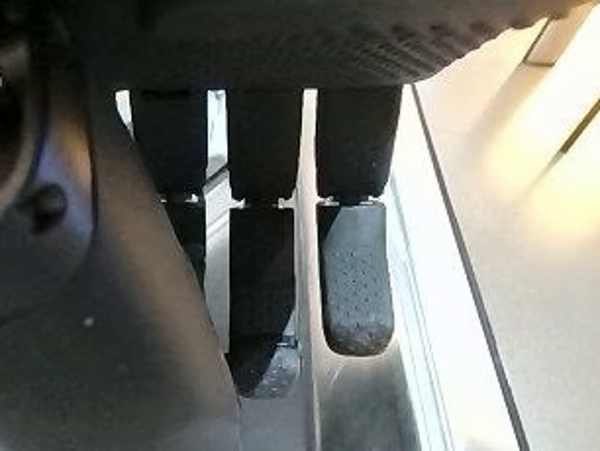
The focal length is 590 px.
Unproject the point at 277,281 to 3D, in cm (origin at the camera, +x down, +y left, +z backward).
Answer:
(1.2, 0.5, -13.3)

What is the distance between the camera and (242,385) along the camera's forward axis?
5.10 inches

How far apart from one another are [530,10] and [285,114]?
2.59 inches

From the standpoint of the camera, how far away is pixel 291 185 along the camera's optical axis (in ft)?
0.46

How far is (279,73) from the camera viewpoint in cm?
7.4

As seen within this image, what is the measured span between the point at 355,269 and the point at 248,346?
0.095ft

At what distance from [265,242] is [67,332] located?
76 mm

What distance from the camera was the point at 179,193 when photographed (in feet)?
0.44

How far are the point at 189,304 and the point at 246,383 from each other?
5.8 centimetres

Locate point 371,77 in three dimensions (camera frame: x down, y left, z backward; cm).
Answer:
(-1.8, -0.8, -8.0)

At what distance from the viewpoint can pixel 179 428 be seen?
80mm

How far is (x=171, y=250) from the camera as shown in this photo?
7.3 centimetres

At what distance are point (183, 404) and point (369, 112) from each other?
0.242 ft

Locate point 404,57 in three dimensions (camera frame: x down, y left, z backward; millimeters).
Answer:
(-19, -11, -75)

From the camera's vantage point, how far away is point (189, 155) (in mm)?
130

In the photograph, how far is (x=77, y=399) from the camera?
0.07 metres

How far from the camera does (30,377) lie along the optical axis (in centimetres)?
6.0

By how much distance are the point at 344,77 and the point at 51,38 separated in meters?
0.04
